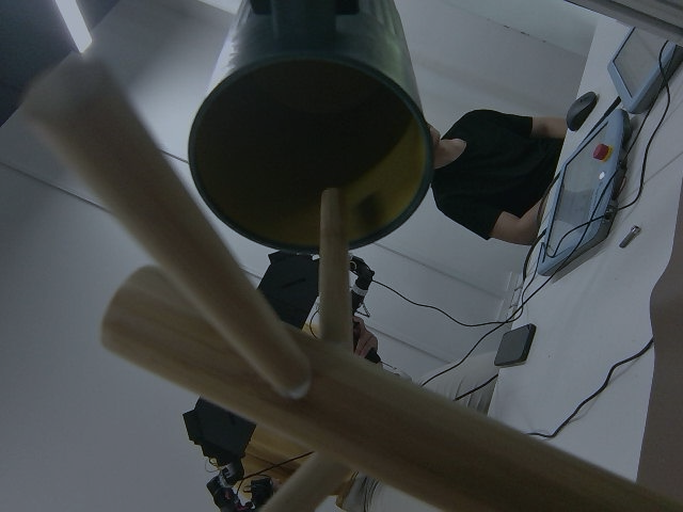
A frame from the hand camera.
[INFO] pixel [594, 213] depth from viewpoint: 84 cm
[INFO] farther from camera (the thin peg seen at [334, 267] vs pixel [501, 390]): pixel [501, 390]
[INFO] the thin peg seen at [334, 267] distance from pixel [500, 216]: 161 cm
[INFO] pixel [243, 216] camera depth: 17 cm
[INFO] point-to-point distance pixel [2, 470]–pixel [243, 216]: 255 cm
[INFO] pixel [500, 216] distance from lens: 167 cm
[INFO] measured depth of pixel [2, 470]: 208 cm
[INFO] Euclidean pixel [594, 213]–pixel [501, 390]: 42 cm
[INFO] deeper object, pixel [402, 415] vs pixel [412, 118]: pixel [412, 118]
